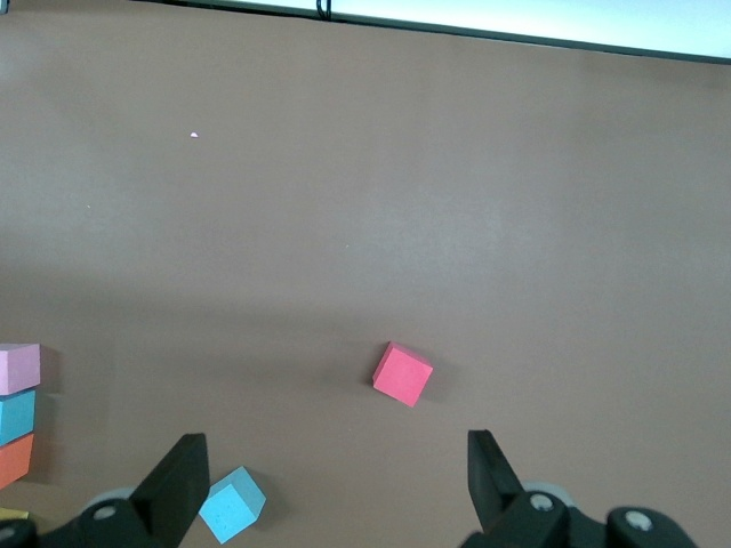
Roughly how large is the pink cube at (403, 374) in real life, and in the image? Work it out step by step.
Physical size ≈ 6.4 cm
Edges: (380, 363), (424, 385)
Size in pixels = √((424 - 380)² + (385 - 363)²) = 49 px
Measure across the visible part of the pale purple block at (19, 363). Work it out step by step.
Physical size ≈ 6.4 cm
Edges: (19, 344), (19, 391)
Size in pixels = 391 - 344 = 47 px
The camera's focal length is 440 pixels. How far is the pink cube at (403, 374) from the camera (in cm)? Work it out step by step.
Distance from the camera = focal length × physical size / size in pixels = 440 × 6.4 / 49 = 57.5 cm
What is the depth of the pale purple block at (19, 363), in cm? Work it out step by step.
Distance from the camera = focal length × physical size / size in pixels = 440 × 6.4 / 47 = 59.9 cm
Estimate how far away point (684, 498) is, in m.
0.64
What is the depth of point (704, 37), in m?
0.60
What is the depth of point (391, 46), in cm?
63.2
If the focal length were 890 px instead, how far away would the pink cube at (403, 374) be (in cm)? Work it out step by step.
Distance from the camera = focal length × physical size / size in pixels = 890 × 6.4 / 49 = 116.2 cm
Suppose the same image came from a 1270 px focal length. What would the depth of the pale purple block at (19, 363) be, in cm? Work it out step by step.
Distance from the camera = focal length × physical size / size in pixels = 1270 × 6.4 / 47 = 172.9 cm
